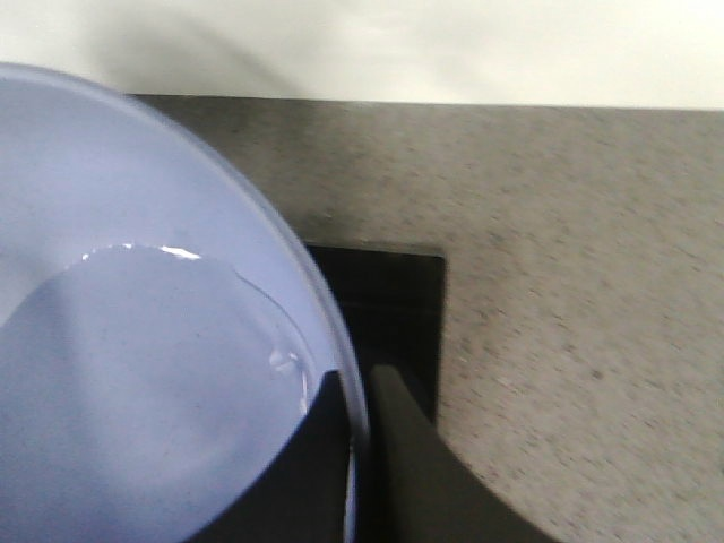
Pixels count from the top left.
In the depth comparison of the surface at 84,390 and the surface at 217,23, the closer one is the surface at 84,390.
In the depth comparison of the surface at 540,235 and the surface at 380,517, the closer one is the surface at 380,517.
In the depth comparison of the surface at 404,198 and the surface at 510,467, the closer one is the surface at 510,467.
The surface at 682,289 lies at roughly 32.8 cm from the camera.
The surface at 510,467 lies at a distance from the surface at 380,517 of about 24.7 cm.
